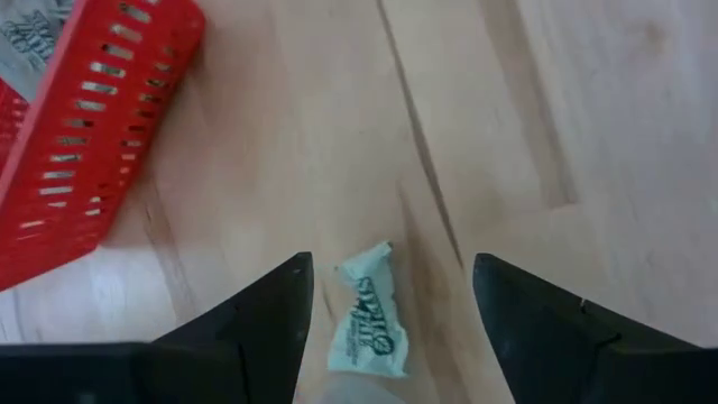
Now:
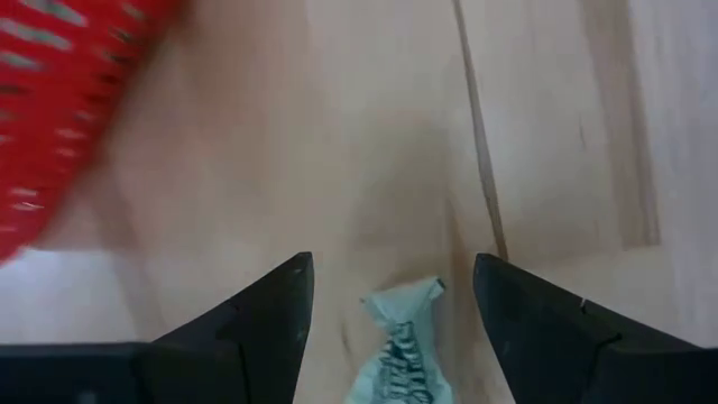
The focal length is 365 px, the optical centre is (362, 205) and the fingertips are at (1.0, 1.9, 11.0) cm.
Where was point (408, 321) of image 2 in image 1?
[367, 276]
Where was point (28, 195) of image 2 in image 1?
[99, 202]
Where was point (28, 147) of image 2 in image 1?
[99, 167]
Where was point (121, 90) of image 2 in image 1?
[157, 120]
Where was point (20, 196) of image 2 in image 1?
[93, 202]
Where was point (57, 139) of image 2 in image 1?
[117, 160]
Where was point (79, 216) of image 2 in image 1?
[132, 216]
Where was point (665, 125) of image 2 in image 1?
[566, 103]
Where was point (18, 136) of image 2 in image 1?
[92, 158]
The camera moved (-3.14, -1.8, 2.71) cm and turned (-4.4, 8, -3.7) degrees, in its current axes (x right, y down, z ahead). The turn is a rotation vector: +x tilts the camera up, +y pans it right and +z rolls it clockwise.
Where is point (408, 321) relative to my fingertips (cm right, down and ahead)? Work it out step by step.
In image 1: (367, 276)
Lens distortion: small
With the camera's turn undone = (367, 276) rotated by (4.4, -8, 3.7) degrees = (312, 246)
Disparity in x = 312 - 408 = -96 px
Pixels from centre = 312 - 362 = -50 px
Depth = (focal length * move right - pixels from centre * move ahead) / disparity = (365 * (-3.14) - (-50) * 2.71) / (-96) = (-1146.1 - (-135.5)) / (-96) = -1010.6 / (-96) = 10.5 cm
Right of the camera = (x - centre x) * depth / focal length = (408 - 362) * 10.5 / 365 = 1.3 cm
Down from the camera = (y - centre y) * depth / focal length = (321 - 205) * 10.5 / 365 = 3.3 cm
Offset = (right, down, depth) - fingertips = (1.3, 3.3, 10.5) - (1.0, 1.9, 11.0) = (0.3, 1.4, -0.5) cm
Between the fingers? maybe
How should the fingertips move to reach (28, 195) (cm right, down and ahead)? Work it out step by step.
In image 1: (99, 202)
Lens distortion: small
With the camera's turn undone = (99, 202) rotated by (4.4, -8, 3.7) degrees = (12, 151)
Disparity in y = 151 - 195 = -44 px
Pixels from centre = 151 - 205 = -54 px
Depth = (focal length * move down - pixels from centre * move ahead) / disparity = (365 * (-1.8) - (-54) * 2.71) / (-44) = (-657 - (-146.34)) / (-44) = -510.66 / (-44) = 11.6 cm
Right of the camera: about -10.8 cm
Down from the camera: about -0.3 cm
Offset = (right, down, depth) - fingertips = (-10.8, -0.3, 11.6) - (1.0, 1.9, 11.0) = (-11.8, -2.2, 0.6) cm
Between the fingers? no
